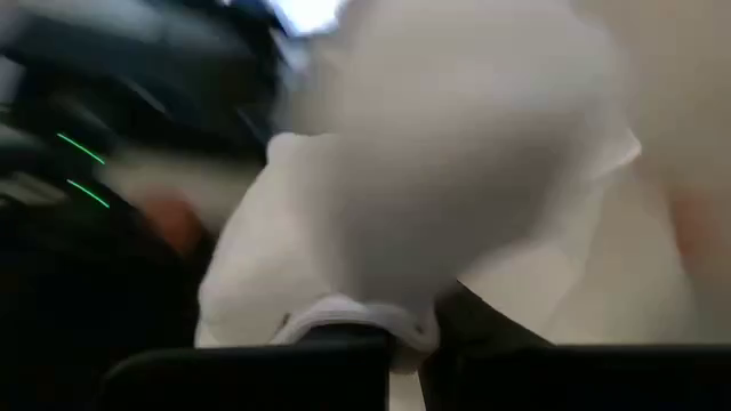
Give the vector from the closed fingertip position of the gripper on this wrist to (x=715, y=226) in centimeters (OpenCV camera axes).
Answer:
(26.0, -0.2, 18.0)

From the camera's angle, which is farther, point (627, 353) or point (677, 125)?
point (677, 125)

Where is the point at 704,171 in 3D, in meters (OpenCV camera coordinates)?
(0.269, -0.027, 0.298)

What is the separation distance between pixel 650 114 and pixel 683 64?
4.7cm

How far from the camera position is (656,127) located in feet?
1.04

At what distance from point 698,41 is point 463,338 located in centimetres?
39.0

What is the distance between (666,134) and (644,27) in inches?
3.82

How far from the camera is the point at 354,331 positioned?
0.06 meters

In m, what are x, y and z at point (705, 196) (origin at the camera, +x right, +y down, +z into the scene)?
(0.268, -0.007, 0.296)

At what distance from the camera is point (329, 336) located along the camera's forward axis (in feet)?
0.20

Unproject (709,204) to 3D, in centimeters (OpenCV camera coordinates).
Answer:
(27.0, 0.0, 29.3)

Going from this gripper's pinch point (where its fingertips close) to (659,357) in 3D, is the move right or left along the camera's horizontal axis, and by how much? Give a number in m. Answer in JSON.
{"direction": "right", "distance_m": 0.017}

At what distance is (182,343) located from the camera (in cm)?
32.7

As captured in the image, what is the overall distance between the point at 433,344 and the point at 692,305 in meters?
0.33

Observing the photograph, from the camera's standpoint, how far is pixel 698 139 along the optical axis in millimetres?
301

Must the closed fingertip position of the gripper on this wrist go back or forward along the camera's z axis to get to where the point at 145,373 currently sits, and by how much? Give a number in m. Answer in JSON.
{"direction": "back", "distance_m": 0.075}

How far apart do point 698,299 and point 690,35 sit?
0.22m

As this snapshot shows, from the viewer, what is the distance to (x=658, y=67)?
0.32 m

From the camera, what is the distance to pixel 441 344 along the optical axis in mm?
69

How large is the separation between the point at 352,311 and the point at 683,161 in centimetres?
35.8

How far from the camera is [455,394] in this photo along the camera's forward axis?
62 millimetres

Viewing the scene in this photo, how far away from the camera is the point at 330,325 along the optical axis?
0.06m

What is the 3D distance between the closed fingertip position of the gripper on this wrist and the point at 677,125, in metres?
0.33
